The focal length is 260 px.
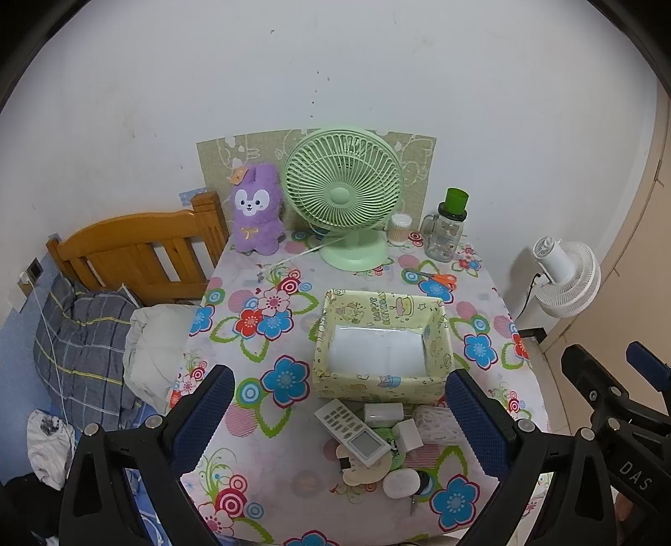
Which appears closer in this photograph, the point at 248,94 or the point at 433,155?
the point at 248,94

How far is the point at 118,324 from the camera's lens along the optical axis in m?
0.662

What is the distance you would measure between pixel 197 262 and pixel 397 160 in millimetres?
699

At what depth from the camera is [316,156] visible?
0.371 m

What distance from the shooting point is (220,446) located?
328 mm

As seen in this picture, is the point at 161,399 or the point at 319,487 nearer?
the point at 319,487

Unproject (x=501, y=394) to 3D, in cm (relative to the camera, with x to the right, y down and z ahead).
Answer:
(30.5, 18.8, 38.6)

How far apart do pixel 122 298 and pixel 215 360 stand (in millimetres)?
682

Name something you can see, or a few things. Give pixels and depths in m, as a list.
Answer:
- empty box [379, 380]: 0.317 m
- bench [235, 420]: 0.362 m
- remote [352, 431]: 0.327 m

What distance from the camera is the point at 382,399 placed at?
37.2cm

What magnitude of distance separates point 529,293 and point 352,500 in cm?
84.3

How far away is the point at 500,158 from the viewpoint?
0.544 meters

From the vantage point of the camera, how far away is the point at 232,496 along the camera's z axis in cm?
27.4

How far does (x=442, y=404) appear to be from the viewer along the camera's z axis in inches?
15.22

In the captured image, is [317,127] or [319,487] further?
[317,127]

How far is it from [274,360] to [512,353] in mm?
481

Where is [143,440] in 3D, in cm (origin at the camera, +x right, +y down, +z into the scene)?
(-6.1, 4.6, 5.3)

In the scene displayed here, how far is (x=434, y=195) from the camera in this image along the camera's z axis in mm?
648
